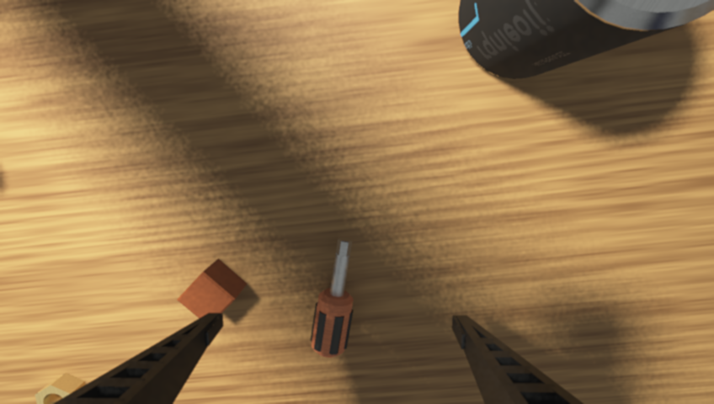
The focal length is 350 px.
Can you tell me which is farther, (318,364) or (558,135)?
(318,364)

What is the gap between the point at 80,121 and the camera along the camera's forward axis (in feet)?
0.749

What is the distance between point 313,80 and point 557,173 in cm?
16.8

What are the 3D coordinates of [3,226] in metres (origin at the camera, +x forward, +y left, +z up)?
(0.242, 0.242, -0.017)

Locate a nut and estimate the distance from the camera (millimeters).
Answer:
(60, 388), 250 millimeters

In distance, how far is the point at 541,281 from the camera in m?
0.244

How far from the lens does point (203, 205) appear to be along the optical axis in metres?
0.238

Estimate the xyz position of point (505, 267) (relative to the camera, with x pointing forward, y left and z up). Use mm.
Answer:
(243, -102, -45)

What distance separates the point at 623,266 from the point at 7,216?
421 millimetres

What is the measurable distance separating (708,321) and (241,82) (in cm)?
35.7

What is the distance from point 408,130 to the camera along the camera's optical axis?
22.7 centimetres

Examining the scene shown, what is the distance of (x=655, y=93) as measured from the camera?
22.0cm

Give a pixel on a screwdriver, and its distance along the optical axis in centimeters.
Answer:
[333,309], 22.4 centimeters

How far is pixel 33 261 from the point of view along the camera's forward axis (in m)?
0.247

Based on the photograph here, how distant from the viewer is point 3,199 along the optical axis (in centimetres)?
23.9

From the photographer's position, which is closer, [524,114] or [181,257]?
[524,114]

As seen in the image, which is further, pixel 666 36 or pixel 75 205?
pixel 75 205

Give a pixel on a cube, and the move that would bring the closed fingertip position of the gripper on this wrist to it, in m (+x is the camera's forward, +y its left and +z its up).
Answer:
(212,289), offset (0.071, 0.082, -0.005)

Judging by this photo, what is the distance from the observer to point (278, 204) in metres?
0.237

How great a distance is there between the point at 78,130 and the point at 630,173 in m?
0.359
